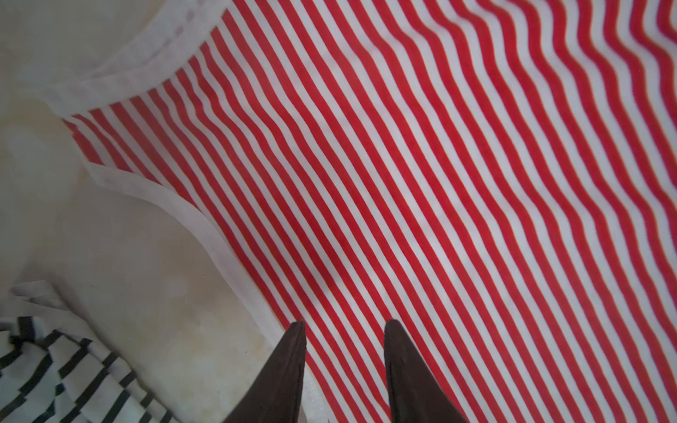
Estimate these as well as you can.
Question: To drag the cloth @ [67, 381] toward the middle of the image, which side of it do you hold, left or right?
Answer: Right

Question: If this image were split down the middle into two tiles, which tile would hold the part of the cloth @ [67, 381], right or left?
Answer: Left

